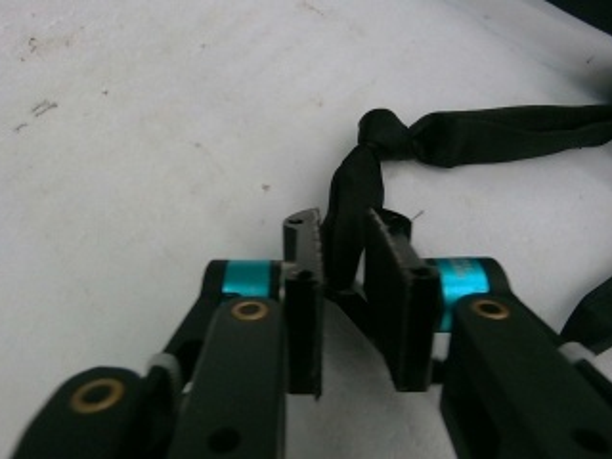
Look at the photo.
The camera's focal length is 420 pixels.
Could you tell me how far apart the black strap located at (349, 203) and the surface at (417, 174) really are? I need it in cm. 3.4
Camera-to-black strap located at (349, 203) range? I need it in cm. 10.1
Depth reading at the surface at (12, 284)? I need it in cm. 11.3
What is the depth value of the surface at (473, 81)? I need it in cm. 14.2
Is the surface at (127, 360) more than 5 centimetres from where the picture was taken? Yes.
